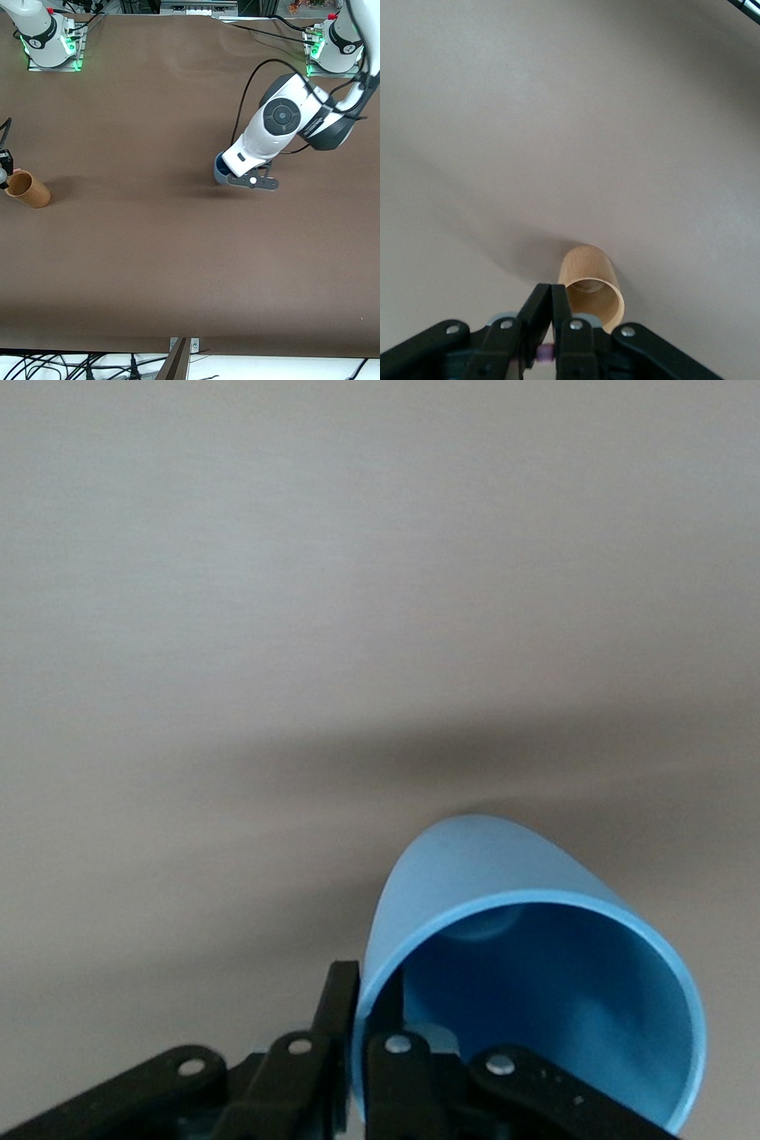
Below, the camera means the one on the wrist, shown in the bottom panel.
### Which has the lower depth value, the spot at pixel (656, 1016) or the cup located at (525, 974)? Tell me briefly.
Should be the spot at pixel (656, 1016).

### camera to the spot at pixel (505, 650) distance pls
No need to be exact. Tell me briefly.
About 28 cm from the camera.

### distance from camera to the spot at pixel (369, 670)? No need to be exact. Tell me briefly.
Looks like 27 cm.

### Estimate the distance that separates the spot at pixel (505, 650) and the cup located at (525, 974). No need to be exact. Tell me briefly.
Close to 14 cm.

